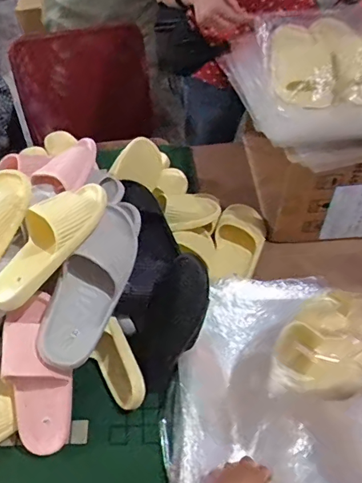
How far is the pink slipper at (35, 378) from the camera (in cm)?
69.9
